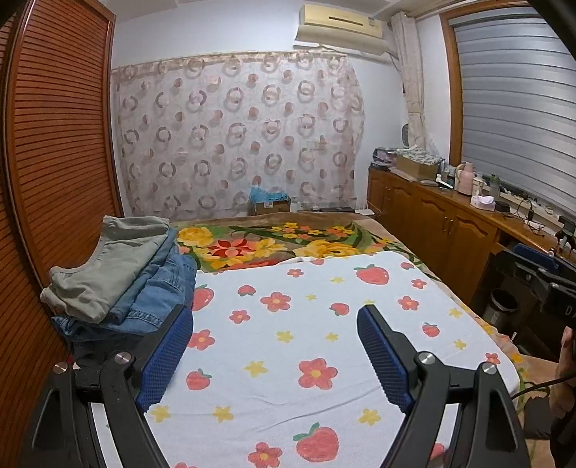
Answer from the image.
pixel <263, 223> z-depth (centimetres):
147
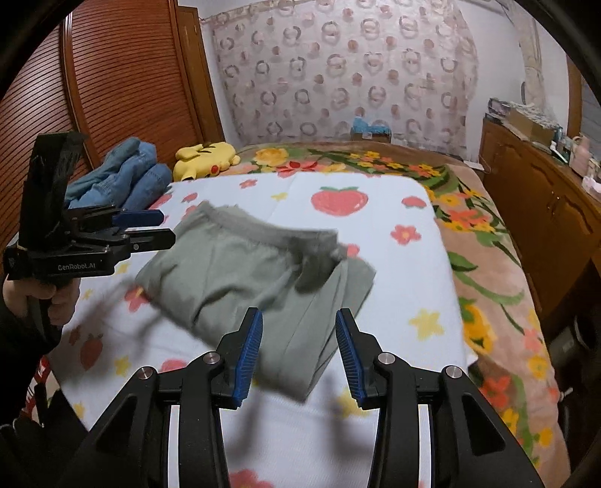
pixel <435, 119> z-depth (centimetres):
139
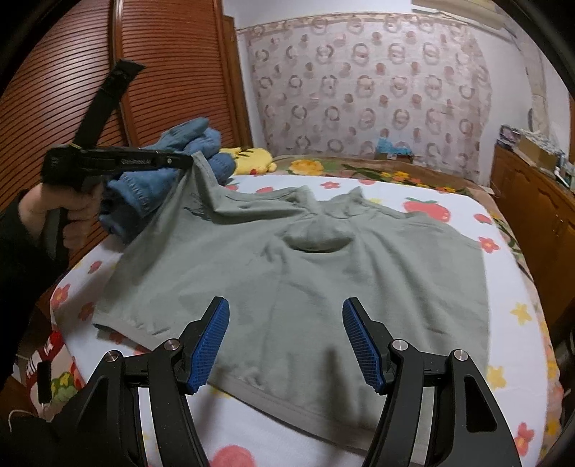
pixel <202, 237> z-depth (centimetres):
28
